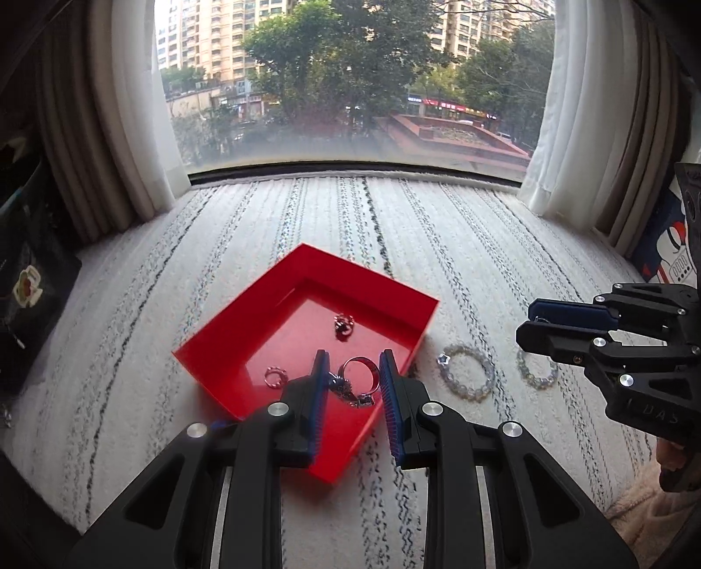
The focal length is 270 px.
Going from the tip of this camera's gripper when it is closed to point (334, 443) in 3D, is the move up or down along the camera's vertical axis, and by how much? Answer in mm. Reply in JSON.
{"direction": "down", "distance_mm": 99}

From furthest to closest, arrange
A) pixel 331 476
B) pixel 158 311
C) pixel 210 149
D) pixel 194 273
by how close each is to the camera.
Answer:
pixel 210 149, pixel 194 273, pixel 158 311, pixel 331 476

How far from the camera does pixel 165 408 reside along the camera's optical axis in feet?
0.70

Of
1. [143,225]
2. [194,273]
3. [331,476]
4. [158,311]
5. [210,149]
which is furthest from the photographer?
[210,149]

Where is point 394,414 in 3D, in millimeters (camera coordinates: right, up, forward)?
(15, -40, 81)

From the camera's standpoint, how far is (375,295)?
12.13 inches

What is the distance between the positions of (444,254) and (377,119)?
38.8cm

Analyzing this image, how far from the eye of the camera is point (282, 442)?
0.07 m

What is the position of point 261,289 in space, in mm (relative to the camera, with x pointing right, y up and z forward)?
(-96, 2, 284)

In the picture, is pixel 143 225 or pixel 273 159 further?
pixel 273 159

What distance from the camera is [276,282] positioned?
304mm

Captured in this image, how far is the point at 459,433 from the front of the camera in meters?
0.07

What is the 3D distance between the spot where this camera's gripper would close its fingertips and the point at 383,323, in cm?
18.1

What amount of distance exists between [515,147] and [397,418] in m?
0.82

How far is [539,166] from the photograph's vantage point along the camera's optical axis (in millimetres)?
506

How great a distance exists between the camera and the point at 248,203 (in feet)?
1.66

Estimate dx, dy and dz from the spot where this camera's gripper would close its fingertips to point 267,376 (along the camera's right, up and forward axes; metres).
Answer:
(-0.082, -0.050, 0.121)

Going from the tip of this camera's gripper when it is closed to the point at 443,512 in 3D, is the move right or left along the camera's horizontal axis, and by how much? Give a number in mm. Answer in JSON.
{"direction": "right", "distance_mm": 21}

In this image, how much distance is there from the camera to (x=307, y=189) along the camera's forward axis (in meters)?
0.55

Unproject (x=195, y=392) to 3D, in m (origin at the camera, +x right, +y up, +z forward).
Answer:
(-0.159, -0.105, 0.233)

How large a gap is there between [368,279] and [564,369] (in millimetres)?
288

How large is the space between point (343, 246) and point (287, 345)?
0.19 metres

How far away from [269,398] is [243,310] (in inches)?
3.76

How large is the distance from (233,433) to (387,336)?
238 mm

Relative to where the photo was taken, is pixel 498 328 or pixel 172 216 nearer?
pixel 498 328

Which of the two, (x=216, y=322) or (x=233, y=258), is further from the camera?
(x=233, y=258)

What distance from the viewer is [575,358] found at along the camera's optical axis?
0.09 meters
